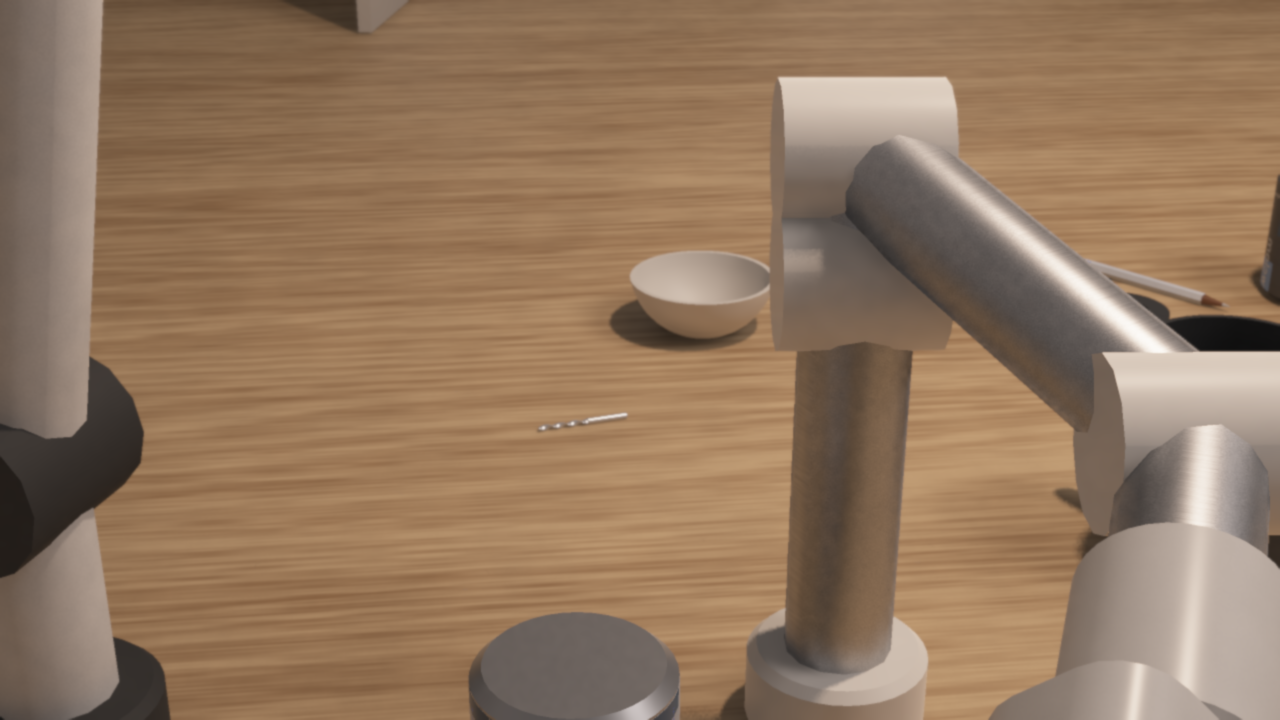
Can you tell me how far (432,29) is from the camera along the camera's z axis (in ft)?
5.891

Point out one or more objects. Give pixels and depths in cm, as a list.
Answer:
- pencil (1156, 285): 113.6 cm

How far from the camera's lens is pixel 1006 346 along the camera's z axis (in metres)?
0.555

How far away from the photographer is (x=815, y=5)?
1900mm

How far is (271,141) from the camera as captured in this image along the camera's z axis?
1439mm

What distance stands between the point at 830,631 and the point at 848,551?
0.037m

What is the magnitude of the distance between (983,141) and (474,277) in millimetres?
505

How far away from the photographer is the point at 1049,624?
30.63 inches

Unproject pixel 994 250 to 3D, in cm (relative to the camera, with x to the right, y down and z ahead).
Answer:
(11.5, -3.6, 56.1)

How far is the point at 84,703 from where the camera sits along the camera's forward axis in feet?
2.151

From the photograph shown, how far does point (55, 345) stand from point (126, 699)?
15.5 centimetres

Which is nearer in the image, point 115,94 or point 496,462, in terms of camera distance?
point 496,462

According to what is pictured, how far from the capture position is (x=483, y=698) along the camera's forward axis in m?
0.524

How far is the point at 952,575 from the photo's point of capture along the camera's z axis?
32.12 inches

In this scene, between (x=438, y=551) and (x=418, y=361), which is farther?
(x=418, y=361)

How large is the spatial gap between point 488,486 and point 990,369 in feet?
1.059

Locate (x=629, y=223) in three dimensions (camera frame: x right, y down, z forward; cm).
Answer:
(-0.8, -10.0, 125.9)

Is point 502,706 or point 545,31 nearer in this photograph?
point 502,706
